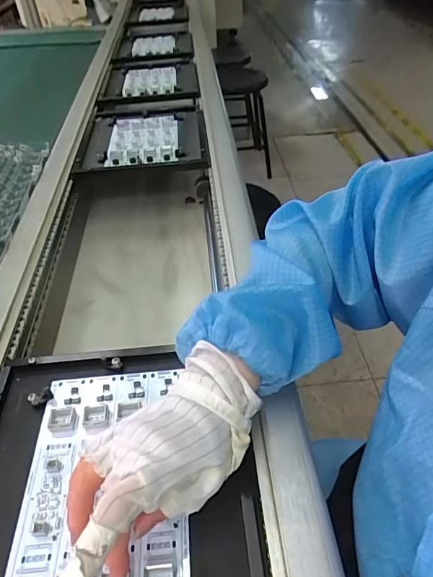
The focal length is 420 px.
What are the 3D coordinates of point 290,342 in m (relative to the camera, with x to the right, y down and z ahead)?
(0.062, 0.045, 0.357)

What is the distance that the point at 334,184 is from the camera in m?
2.621

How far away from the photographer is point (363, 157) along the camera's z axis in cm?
250.1

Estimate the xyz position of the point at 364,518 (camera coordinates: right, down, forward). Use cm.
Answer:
(12.0, 18.6, 34.2)

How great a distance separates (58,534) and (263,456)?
0.165 metres

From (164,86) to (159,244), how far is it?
53.8cm

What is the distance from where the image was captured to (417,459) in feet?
0.897

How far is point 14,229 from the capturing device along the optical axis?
571 mm

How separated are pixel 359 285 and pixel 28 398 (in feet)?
1.024

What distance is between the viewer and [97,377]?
0.416 metres

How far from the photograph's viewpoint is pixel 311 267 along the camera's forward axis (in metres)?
0.367

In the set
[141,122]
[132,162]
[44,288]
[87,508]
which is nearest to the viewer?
[87,508]

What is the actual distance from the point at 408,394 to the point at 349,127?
2673mm

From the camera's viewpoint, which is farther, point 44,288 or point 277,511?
point 44,288

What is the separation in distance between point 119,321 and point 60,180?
25.4 centimetres

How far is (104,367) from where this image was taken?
1.373ft

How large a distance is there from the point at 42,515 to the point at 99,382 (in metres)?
0.121

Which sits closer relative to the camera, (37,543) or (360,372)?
(37,543)

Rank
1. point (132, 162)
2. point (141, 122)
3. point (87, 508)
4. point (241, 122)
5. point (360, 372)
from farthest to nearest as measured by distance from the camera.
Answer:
point (241, 122), point (360, 372), point (141, 122), point (132, 162), point (87, 508)

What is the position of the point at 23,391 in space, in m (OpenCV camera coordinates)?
(-0.183, 0.098, 0.402)

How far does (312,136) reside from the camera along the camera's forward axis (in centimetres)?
264.5

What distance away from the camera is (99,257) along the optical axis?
2.223 ft

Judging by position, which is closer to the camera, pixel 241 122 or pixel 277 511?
pixel 277 511
